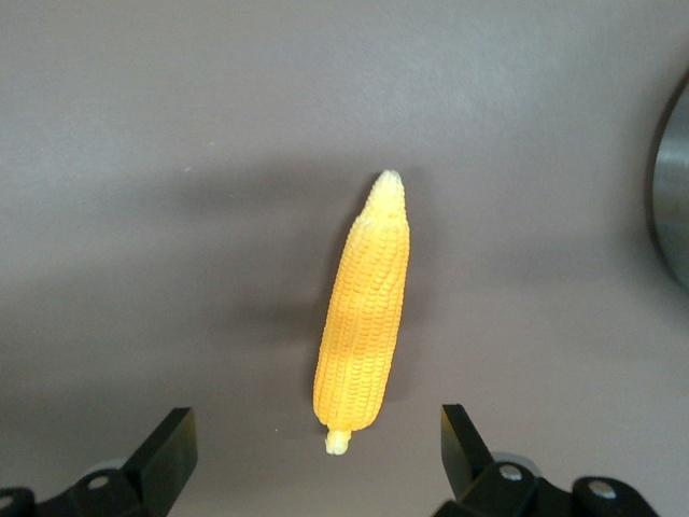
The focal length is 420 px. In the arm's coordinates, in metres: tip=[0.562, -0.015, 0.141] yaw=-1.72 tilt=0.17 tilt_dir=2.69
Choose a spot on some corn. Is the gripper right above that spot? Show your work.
Corn: at (364, 311)
Spot straight below the gripper: (337, 305)
Offset right in the image ≈ 0.017 m
Offset up in the image ≈ -0.001 m
Image right, in the arm's axes = (cos(yaw), sin(yaw)) = (cos(-1.72), sin(-1.72)) = (-0.149, -0.989)
Image up, in the arm's axes = (-sin(yaw), cos(yaw)) = (0.989, -0.149)
Move = offset right × image right + offset up × image up = 0.017 × (-0.149, -0.989) + (-0.001) × (0.989, -0.149) = (-0.004, -0.017) m
Goal = tip + move = (0.562, -0.015) + (-0.004, -0.017) = (0.558, -0.032) m
Length of the move = √((-0.004)² + (-0.017)²) = 0.017 m
Lined up (within 0.02 m)? 0.017 < 0.02, so yes
